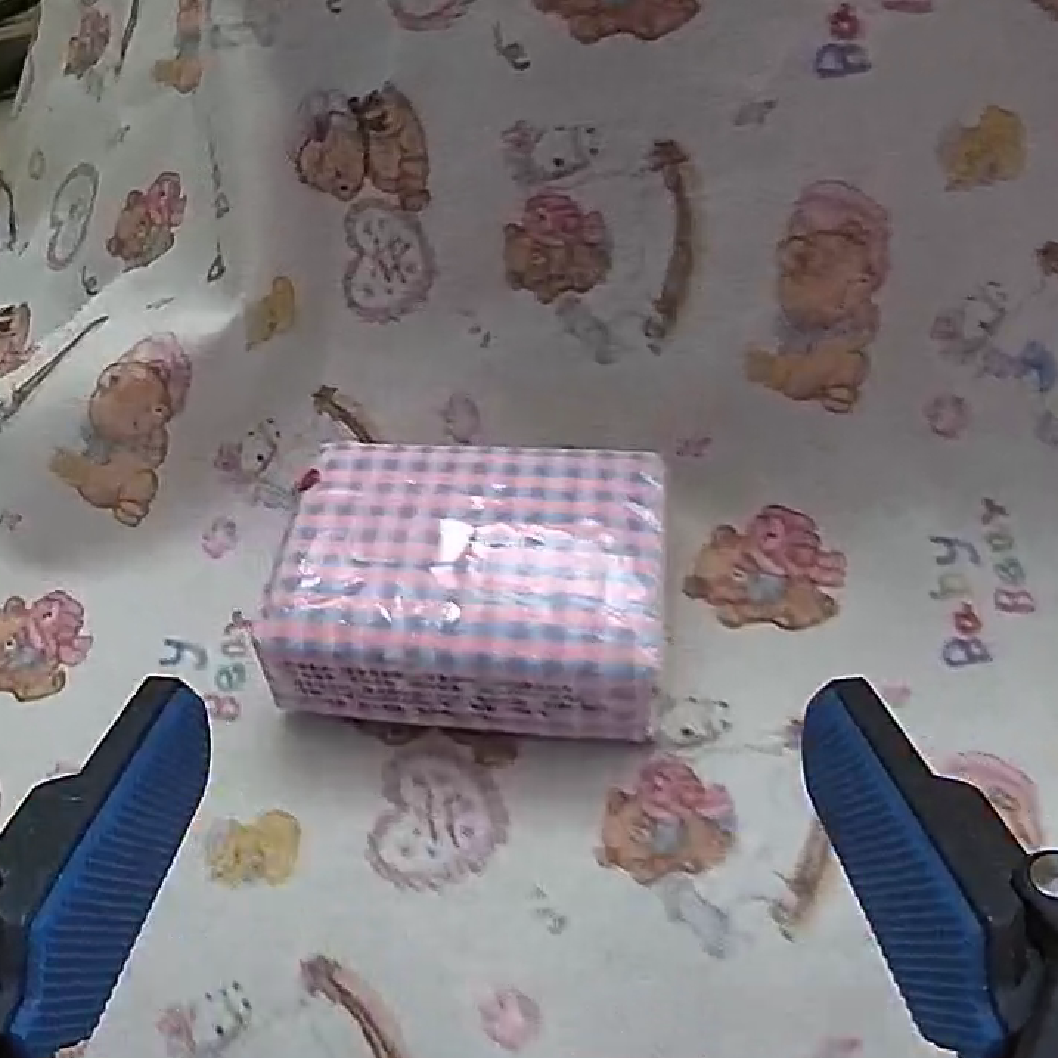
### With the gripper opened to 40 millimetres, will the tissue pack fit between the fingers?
nope

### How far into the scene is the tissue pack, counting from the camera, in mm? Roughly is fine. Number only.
157

